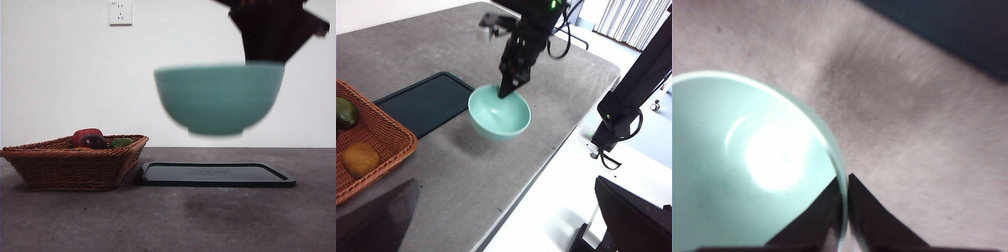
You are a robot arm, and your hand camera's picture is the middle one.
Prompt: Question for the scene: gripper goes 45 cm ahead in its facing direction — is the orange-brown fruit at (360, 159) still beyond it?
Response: No.

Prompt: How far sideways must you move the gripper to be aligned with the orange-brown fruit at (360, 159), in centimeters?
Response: 25.9 cm left.

